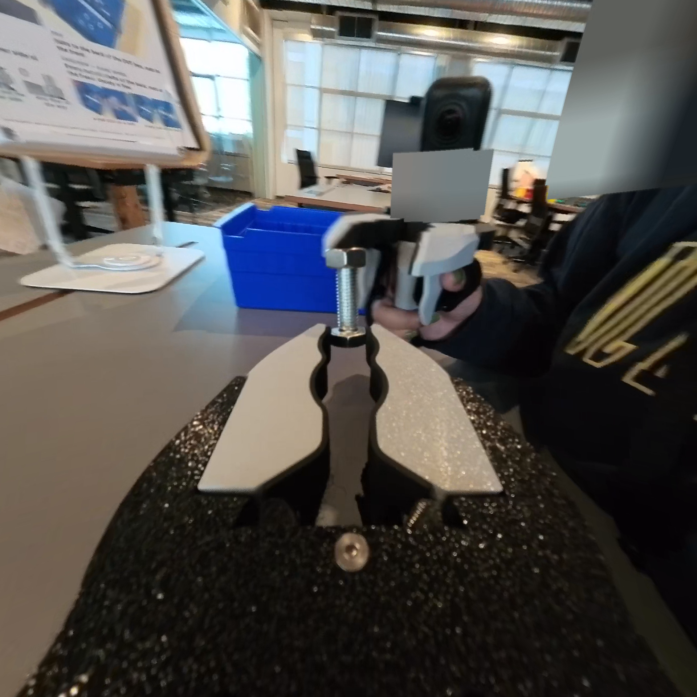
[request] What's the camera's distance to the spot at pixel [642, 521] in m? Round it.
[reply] 0.17 m.
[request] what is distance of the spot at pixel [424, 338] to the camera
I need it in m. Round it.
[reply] 0.28 m.
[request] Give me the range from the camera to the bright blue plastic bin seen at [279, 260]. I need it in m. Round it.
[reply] 0.35 m.
